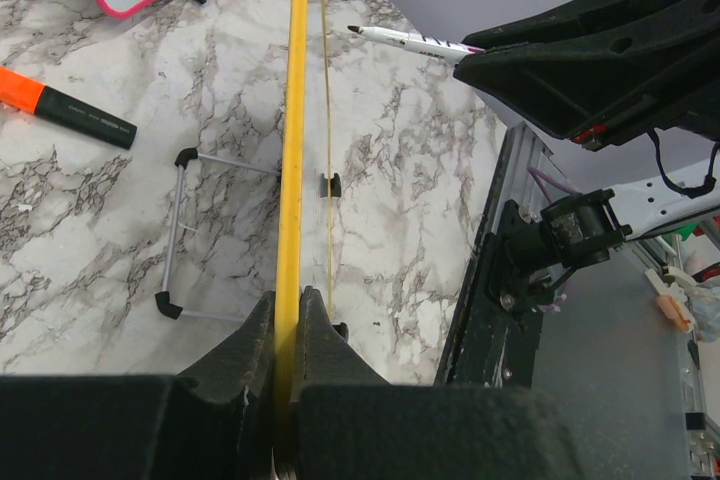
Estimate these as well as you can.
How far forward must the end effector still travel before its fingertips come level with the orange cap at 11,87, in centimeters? 21.4cm.
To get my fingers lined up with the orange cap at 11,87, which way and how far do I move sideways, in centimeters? Left by 21.4cm.
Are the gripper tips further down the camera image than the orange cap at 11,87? Yes.
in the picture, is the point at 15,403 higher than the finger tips No.
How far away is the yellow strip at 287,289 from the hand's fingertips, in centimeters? 3.2cm.
